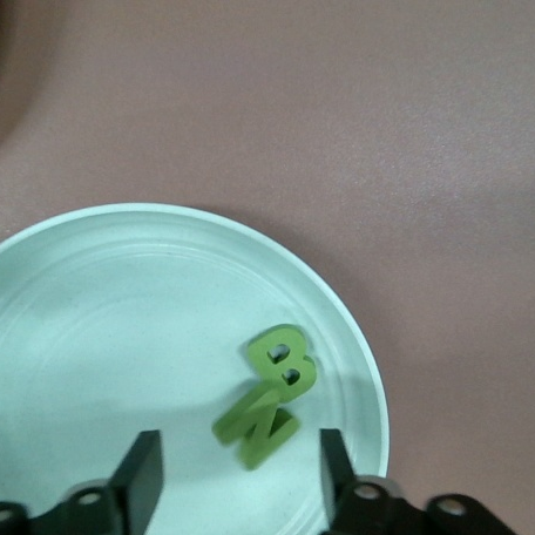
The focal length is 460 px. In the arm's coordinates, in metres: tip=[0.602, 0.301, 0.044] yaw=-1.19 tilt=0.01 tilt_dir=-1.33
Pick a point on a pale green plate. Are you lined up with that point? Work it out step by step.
Pale green plate: pixel (101, 327)
Where the gripper would land: (244, 408)
Offset right in the image: about -0.063 m
Offset up in the image: about 0.036 m
Image right, in the arm's axes = (cos(yaw), sin(yaw)) = (cos(-1.19), sin(-1.19)) = (0.372, -0.928)
Image up, in the arm's axes = (-sin(yaw), cos(yaw)) = (0.928, 0.372)
Move = offset right * image right + offset up * image up = -0.063 * (0.372, -0.928) + 0.036 * (0.928, 0.372) = (0.010, 0.072) m
New position = tip + move = (0.602, 0.301) + (0.010, 0.072) = (0.612, 0.373) m
Length of the move = sqrt(0.010^2 + 0.072^2) = 0.073 m
Lined up (within 0.02 m)? 0.073 >= 0.02, so no
